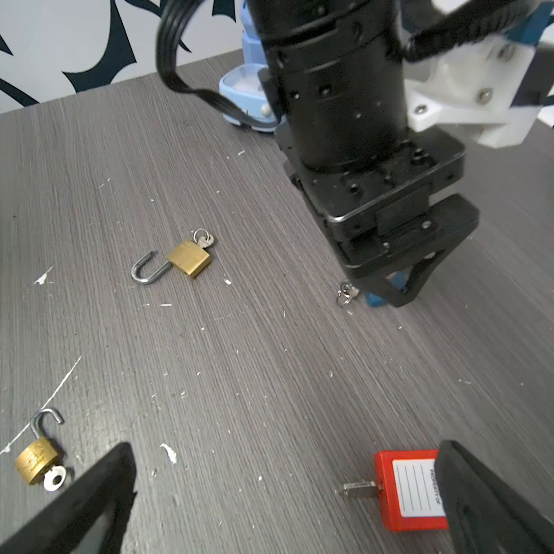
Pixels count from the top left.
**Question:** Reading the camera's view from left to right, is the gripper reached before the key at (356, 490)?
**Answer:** yes

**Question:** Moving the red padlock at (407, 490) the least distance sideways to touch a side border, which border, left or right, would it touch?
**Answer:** right

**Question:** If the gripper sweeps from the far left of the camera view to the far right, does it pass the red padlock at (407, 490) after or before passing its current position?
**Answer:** after

